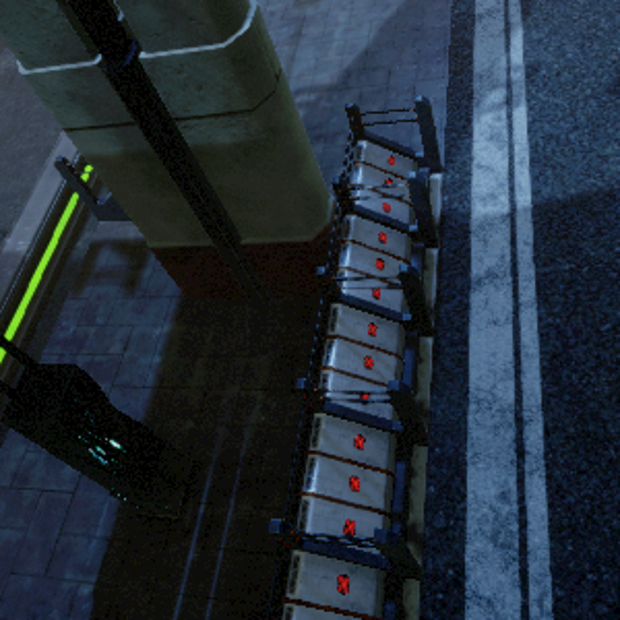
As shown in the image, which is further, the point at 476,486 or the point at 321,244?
the point at 321,244

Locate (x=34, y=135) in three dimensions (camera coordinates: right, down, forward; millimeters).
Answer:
(-5640, -3624, 13387)

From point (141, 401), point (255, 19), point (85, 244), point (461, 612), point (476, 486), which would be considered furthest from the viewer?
point (85, 244)

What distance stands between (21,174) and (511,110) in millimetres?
9270

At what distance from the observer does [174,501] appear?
263 inches

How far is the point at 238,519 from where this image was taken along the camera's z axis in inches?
269

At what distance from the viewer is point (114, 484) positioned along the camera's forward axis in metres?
6.07

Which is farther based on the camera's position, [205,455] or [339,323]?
[205,455]

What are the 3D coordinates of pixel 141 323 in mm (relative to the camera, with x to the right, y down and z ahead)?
(-2127, 130, 8511)

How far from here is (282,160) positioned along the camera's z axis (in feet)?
19.6

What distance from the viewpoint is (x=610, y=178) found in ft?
25.2

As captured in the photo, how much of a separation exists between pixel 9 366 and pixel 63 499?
3245mm

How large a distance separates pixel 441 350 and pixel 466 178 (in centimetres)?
247

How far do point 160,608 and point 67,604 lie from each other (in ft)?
3.30

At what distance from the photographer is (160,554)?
22.5ft

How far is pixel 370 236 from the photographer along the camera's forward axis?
24.5 feet

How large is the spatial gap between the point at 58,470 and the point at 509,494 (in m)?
4.87

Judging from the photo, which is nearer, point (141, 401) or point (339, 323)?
point (339, 323)

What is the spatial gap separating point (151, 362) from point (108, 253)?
2097 mm

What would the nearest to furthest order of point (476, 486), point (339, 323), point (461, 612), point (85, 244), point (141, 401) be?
1. point (461, 612)
2. point (476, 486)
3. point (339, 323)
4. point (141, 401)
5. point (85, 244)

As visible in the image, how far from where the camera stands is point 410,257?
762 cm

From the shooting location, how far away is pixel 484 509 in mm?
6226

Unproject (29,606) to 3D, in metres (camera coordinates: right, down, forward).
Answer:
(-2.76, 2.89, 6.98)
